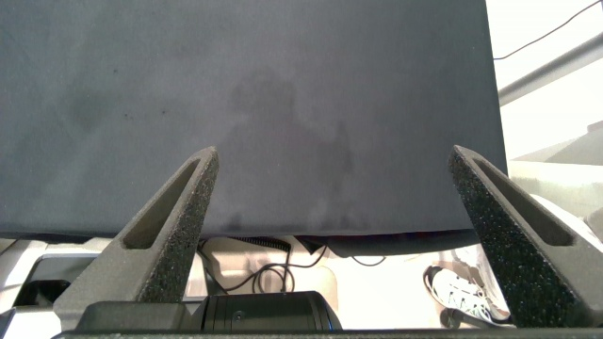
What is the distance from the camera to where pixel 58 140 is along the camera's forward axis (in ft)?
0.860

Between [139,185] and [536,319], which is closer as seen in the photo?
[536,319]

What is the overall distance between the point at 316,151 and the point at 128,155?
0.563 feet

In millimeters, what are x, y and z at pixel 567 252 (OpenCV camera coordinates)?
(64, 20, 74)

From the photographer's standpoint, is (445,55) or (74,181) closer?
(74,181)

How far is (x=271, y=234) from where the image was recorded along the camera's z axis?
11.17 inches

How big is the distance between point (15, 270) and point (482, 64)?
0.945 m

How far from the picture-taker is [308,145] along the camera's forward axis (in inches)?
12.05

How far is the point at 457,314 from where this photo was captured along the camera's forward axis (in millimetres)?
1067

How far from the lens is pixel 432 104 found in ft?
1.121

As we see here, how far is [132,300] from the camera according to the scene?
0.064 meters

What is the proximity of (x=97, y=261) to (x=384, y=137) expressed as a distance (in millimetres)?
290

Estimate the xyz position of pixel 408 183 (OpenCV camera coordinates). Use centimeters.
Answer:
(10.7, 1.4, 31.9)

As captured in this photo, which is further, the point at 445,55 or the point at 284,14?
the point at 445,55

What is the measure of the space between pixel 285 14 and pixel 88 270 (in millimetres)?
321

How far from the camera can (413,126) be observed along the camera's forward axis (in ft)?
1.089

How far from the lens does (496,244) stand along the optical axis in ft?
0.303
